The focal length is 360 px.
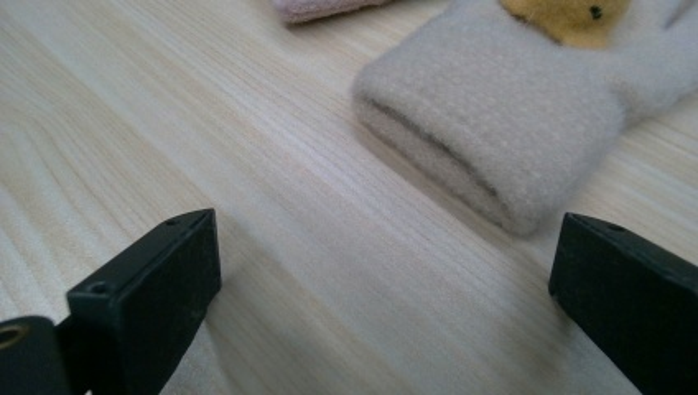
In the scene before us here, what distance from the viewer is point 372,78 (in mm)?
108

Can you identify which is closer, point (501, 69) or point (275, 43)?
point (501, 69)

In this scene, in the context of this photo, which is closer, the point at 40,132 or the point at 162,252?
the point at 162,252

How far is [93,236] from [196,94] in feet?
0.19

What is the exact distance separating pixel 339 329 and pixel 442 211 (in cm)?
4.5

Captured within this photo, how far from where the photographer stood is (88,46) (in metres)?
0.14

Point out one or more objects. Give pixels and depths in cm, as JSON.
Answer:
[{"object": "cream mitten", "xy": [529, 107], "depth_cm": 10.1}]

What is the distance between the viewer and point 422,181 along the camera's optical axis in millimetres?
113

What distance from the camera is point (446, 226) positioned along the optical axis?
10.6 centimetres

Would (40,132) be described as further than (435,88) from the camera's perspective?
Yes

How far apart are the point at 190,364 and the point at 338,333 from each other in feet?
0.12

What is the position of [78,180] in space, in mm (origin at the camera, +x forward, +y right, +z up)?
(114, -87, 5)

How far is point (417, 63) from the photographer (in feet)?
0.35

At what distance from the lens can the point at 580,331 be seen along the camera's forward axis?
8.5cm

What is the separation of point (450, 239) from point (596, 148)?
0.05 meters

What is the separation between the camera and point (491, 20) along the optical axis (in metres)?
0.12

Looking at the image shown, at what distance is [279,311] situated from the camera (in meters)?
0.10

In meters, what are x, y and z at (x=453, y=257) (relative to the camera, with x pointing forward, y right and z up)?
(0.101, 0.030, -0.017)
